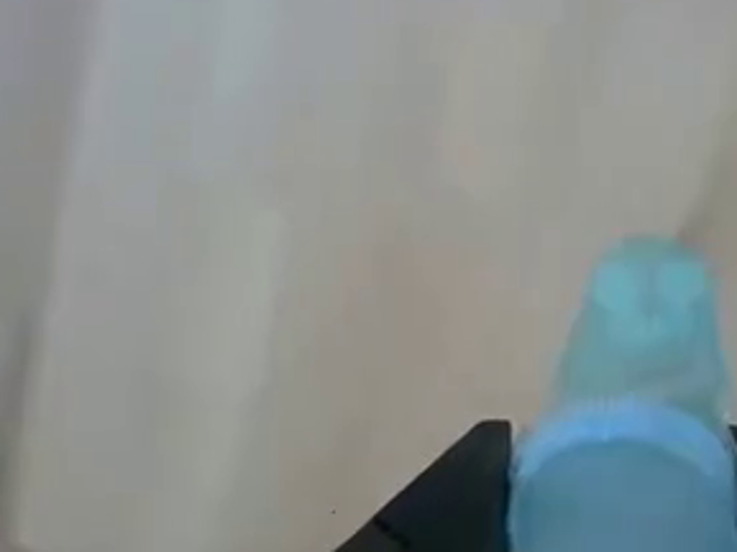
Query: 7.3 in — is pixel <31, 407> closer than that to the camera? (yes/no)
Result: no
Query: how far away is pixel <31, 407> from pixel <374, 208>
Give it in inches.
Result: about 7.2 in
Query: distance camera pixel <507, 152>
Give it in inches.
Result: about 11.6 in
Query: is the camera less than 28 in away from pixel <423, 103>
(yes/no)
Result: yes
